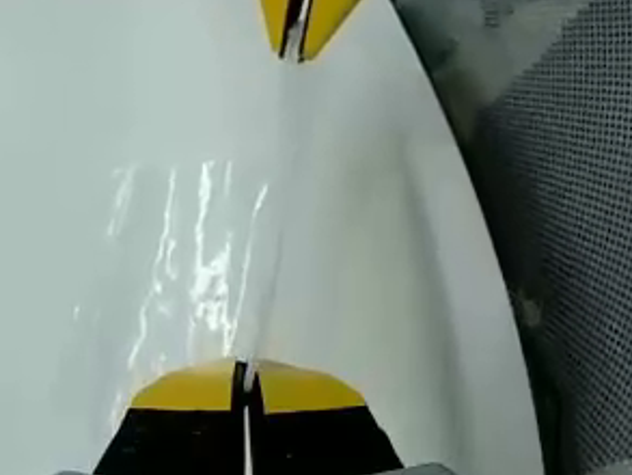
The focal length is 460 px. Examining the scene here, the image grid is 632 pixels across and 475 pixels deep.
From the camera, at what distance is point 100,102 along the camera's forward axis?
0.350 meters

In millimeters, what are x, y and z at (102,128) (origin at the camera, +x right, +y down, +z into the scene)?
(-173, -85, 334)

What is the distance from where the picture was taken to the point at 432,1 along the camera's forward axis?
0.996 feet

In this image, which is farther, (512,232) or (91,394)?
(512,232)

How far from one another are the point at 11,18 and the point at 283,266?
54.6cm

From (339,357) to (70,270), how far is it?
18.7 cm

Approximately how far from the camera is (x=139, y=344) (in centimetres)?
25.1

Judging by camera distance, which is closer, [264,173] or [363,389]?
[363,389]

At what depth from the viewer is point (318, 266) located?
25.7 cm

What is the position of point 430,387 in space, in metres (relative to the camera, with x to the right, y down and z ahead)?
(0.059, 0.077, 0.219)

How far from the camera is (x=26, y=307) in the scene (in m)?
0.271

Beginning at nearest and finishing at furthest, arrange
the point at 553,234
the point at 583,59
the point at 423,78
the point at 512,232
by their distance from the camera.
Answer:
1. the point at 583,59
2. the point at 553,234
3. the point at 512,232
4. the point at 423,78

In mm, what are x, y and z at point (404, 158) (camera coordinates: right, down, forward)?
(55, -47, 278)

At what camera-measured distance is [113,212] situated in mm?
296

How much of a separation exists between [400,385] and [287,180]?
14.2cm

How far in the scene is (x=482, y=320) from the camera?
229 mm

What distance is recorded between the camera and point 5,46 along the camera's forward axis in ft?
1.445

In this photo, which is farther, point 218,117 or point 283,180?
point 218,117

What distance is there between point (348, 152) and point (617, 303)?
0.616 ft

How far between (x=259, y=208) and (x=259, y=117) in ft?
0.242

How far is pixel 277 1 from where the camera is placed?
0.174 metres

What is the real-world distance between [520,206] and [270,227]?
154mm

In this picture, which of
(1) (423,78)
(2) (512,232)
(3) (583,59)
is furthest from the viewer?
(1) (423,78)
